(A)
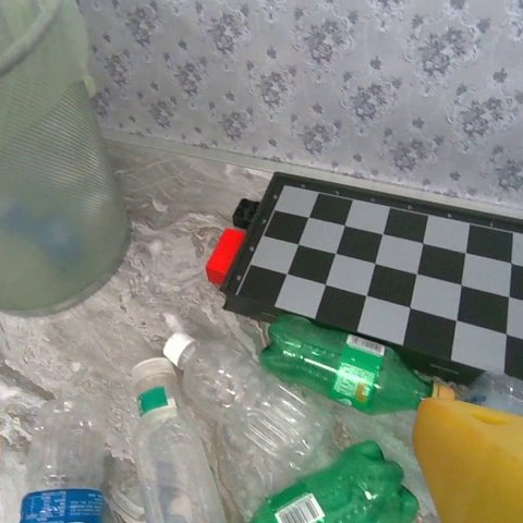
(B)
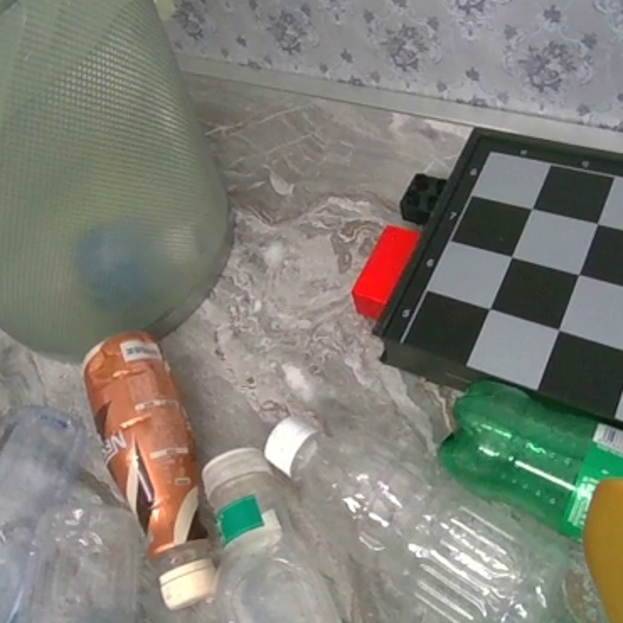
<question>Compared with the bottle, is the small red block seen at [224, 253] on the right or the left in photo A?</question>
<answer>left</answer>
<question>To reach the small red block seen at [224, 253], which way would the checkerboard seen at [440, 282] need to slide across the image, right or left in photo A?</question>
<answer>left</answer>
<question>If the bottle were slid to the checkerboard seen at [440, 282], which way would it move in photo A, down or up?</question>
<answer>up</answer>
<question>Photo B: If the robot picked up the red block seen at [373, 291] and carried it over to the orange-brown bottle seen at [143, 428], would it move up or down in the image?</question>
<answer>down</answer>
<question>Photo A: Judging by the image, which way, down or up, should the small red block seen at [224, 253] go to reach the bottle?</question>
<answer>down</answer>
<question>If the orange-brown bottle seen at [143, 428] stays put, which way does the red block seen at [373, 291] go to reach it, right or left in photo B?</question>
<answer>left</answer>
